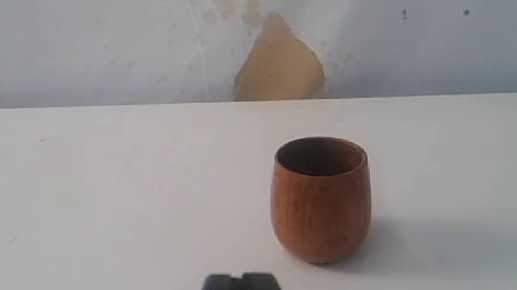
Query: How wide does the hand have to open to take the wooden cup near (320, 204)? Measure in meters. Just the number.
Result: 0.070
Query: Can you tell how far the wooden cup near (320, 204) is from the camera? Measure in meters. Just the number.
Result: 0.408
